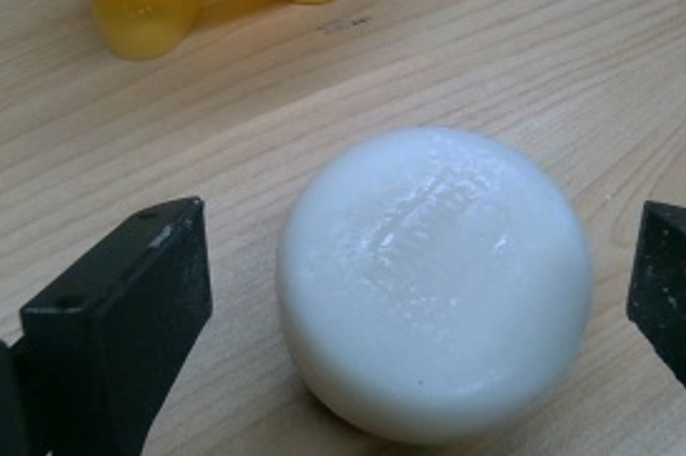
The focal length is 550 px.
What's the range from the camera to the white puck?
10.4cm
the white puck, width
6.2cm
